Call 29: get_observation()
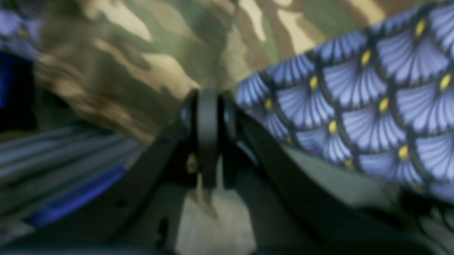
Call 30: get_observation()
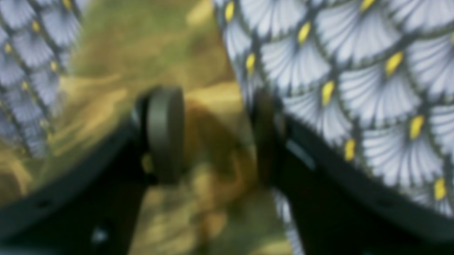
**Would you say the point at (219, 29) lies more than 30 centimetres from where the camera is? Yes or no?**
no

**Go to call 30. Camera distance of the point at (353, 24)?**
9.9 centimetres

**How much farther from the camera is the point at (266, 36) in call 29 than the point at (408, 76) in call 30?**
3.5 centimetres

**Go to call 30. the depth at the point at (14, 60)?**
14.0 centimetres

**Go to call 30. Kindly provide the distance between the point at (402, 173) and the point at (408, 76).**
4.0 centimetres

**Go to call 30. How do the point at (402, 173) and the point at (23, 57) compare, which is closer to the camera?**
the point at (402, 173)

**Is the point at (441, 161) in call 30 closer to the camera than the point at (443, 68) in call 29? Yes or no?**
yes

